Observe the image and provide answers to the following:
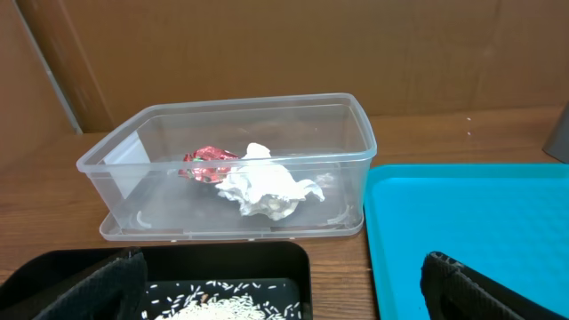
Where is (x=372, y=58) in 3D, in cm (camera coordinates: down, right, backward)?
(-19.3, 16.3, -54.2)

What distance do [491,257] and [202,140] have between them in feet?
1.320

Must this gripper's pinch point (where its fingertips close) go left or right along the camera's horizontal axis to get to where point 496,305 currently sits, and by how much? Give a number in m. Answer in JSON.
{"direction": "right", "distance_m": 0.048}

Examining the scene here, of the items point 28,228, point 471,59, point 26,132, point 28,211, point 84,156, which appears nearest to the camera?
point 84,156

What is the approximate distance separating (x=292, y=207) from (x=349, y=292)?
0.098m

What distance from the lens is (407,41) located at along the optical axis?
52.3 centimetres

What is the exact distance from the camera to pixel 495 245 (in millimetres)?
290

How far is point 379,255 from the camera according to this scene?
0.284 meters

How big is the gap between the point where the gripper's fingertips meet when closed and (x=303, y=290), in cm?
18.9

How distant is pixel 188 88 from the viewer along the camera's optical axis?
0.593 m

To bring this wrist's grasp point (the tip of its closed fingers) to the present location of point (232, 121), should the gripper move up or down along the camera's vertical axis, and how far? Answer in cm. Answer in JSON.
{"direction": "up", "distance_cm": 9.4}

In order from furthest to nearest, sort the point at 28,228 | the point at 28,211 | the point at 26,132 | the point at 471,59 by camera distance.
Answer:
the point at 26,132
the point at 471,59
the point at 28,211
the point at 28,228

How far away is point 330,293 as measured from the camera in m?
0.264

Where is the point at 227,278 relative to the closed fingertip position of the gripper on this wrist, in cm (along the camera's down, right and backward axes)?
(8.2, -5.6, -18.6)

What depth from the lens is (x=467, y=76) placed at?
54.9 centimetres

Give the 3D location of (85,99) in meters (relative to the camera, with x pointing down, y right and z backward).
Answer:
(-0.134, -0.433, -0.621)

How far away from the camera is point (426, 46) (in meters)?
0.526

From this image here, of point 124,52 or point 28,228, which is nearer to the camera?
point 28,228

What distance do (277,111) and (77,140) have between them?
0.478 m

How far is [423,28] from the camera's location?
510 mm

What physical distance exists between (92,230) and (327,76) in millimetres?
460

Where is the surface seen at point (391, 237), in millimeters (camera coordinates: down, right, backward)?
(83, 115, -311)

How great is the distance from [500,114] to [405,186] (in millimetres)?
337

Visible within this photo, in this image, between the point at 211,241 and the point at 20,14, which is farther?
the point at 20,14

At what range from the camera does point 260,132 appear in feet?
1.485

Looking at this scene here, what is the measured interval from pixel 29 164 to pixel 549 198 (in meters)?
0.828

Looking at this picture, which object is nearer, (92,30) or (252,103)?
(252,103)
